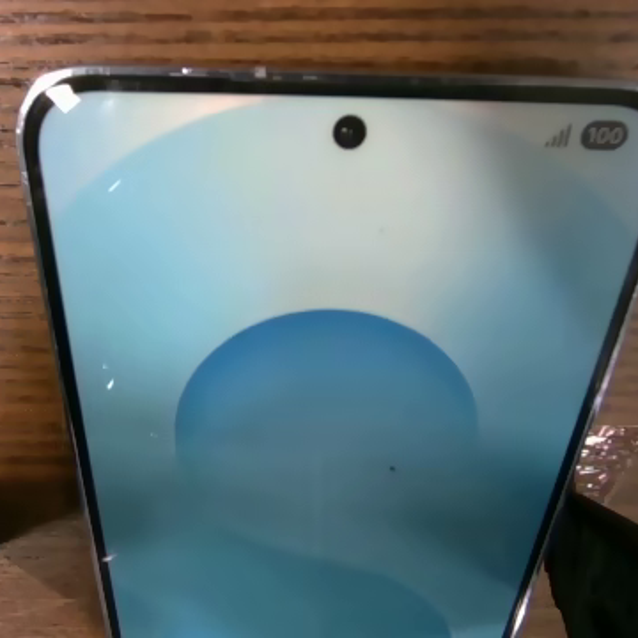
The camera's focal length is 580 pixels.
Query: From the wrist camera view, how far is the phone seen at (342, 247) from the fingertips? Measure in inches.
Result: Around 2.1 in.
